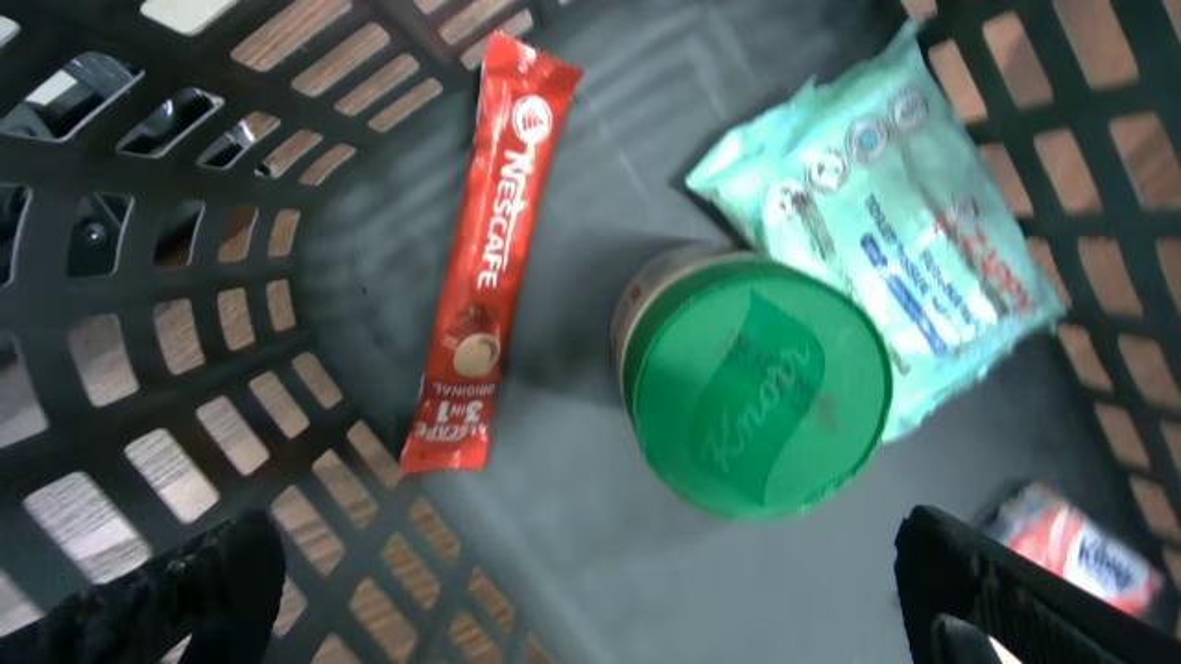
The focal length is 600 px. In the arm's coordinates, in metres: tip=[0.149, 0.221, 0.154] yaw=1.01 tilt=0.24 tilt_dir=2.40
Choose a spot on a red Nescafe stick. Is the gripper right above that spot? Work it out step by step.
Red Nescafe stick: at (484, 260)
Going straight down, the gripper lands at: (575, 342)
Gap right in the image ≈ -0.031 m
Gap up in the image ≈ 0.032 m
Image right, in the arm's axes = (cos(yaw), sin(yaw)) = (cos(1.01), sin(1.01)) = (0.532, 0.847)
Image up, in the arm's axes = (-sin(yaw), cos(yaw)) = (-0.847, 0.532)
Move = gap right · image right + gap up · image up = -0.031 · (0.532, 0.847) + 0.032 · (-0.847, 0.532) = (-0.044, -0.009) m
Goal = tip + move = (0.149, 0.221) + (-0.044, -0.009) = (0.105, 0.212) m
Length of the move = √((-0.044)² + (-0.009)²) = 0.045 m
Lined up (within 0.02 m)? 0.045 ≥ 0.02, so no
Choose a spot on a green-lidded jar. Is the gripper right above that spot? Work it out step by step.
Green-lidded jar: at (755, 390)
Going straight down, the gripper lands at: (575, 342)
Gap right in the image ≈ 0.038 m
Gap up in the image ≈ 0.012 m (measured parallel to the ground, though from here the point appears below the landing spot)
Image right, in the arm's axes = (cos(yaw), sin(yaw)) = (cos(1.01), sin(1.01)) = (0.532, 0.847)
Image up, in the arm's axes = (-sin(yaw), cos(yaw)) = (-0.847, 0.532)
Move = gap right · image right + gap up · image up = 0.038 · (0.532, 0.847) + 0.012 · (-0.847, 0.532) = (0.010, 0.039) m
Goal = tip + move = (0.149, 0.221) + (0.010, 0.039) = (0.159, 0.260) m
Length of the move = √(0.010² + 0.039²) = 0.040 m
Lined up (within 0.02 m)? 0.040 ≥ 0.02, so no
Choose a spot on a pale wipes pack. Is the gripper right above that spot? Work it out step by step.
Pale wipes pack: at (905, 222)
Going straight down, the gripper lands at: (575, 342)
Gap right in the image ≈ 0.109 m
Gap up in the image ≈ 0.048 m
Image right, in the arm's axes = (cos(yaw), sin(yaw)) = (cos(1.01), sin(1.01)) = (0.532, 0.847)
Image up, in the arm's axes = (-sin(yaw), cos(yaw)) = (-0.847, 0.532)
Move = gap right · image right + gap up · image up = 0.109 · (0.532, 0.847) + 0.048 · (-0.847, 0.532) = (0.017, 0.118) m
Goal = tip + move = (0.149, 0.221) + (0.017, 0.118) = (0.166, 0.339) m
Length of the move = √(0.017² + 0.118²) = 0.119 m
Lined up (within 0.02 m)? 0.119 ≥ 0.02, so no
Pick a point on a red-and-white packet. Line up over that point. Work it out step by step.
Red-and-white packet: at (1080, 543)
Going straight down, the gripper lands at: (575, 342)
Gap right in the image ≈ 0.191 m
Gap up in the image ≈ -0.071 m
Image right, in the arm's axes = (cos(yaw), sin(yaw)) = (cos(1.01), sin(1.01)) = (0.532, 0.847)
Image up, in the arm's axes = (-sin(yaw), cos(yaw)) = (-0.847, 0.532)
Move = gap right · image right + gap up · image up = 0.191 · (0.532, 0.847) + (-0.071) · (-0.847, 0.532) = (0.162, 0.124) m
Goal = tip + move = (0.149, 0.221) + (0.162, 0.124) = (0.311, 0.345) m
Length of the move = √(0.162² + 0.124²) = 0.204 m
Lined up before the move (within 0.02 m)? 0.204 ≥ 0.02, so no
